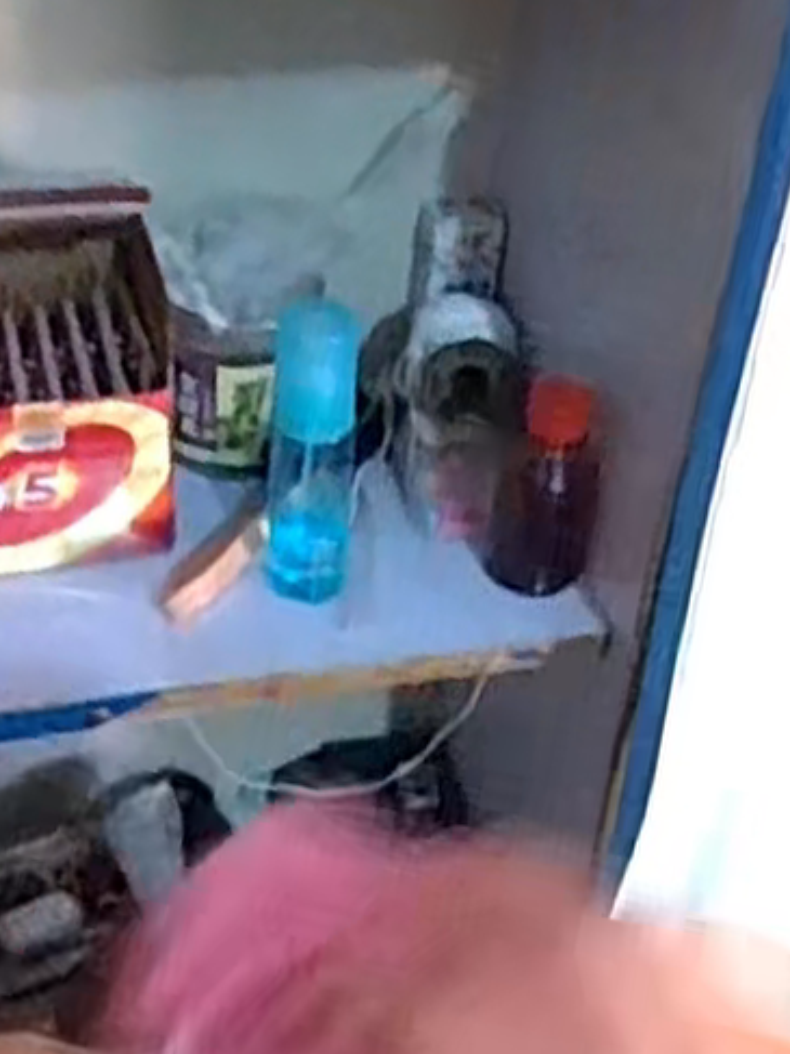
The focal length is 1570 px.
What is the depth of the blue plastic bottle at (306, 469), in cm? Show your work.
Endpoints: (317, 297), (306, 603)
Real span ≈ 13.3 cm
Apparent span = √((317 - 306)² + (603 - 297)²) = 306 px
Depth = focal length · real span / apparent span = 1570 · 13.3 / 306 = 68.2 cm
